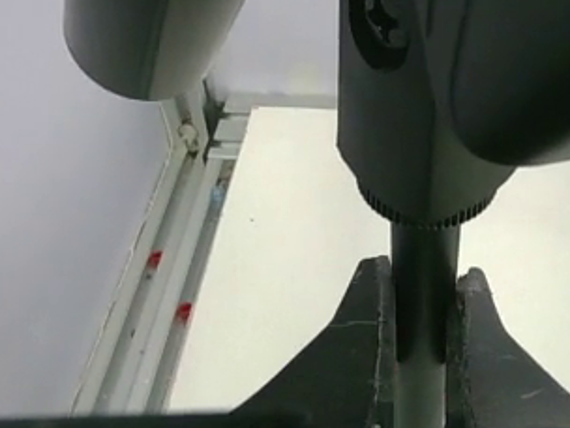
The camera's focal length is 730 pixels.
Relative to point <465, 201>, point <85, 348> is further back by 33 centimetres.
Out of point <165, 45> and point <334, 151>, the one further from the camera is point <334, 151>.
Seen from the camera, of point <527, 297> and point <190, 8> the further one is point <527, 297>.
From where the picture was taken, point <544, 169> is about 44 centimetres away.
Taking depth into account, point <85, 348> and point <544, 169> are 29 centimetres apart.
